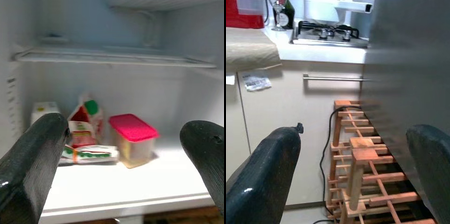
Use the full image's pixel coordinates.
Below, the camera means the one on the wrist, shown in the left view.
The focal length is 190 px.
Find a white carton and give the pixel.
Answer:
(42,111)

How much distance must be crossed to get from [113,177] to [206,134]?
10.53 inches

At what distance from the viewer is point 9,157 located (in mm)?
62

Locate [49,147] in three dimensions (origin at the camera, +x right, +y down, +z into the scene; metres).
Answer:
(-0.025, 0.015, 0.077)

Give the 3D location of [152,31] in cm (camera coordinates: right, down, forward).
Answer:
(10.8, -21.3, 49.9)

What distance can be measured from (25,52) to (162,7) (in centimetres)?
30.3

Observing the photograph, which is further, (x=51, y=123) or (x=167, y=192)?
(x=167, y=192)

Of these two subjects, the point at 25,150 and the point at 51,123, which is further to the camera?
the point at 51,123

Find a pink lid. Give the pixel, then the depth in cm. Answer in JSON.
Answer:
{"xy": [133, 140], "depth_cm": 32.1}

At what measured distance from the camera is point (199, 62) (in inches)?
14.28

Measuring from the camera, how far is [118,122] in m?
0.37

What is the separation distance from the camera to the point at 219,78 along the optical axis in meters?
0.33

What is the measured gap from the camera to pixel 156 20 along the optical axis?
485 mm

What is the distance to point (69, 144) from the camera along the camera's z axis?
0.34 m

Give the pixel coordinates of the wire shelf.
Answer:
[112,56]

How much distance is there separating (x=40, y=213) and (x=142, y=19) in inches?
19.88

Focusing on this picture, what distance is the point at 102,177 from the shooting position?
12.68 inches

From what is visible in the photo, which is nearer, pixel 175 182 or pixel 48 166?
pixel 48 166

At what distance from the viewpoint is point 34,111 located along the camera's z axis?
0.31 metres
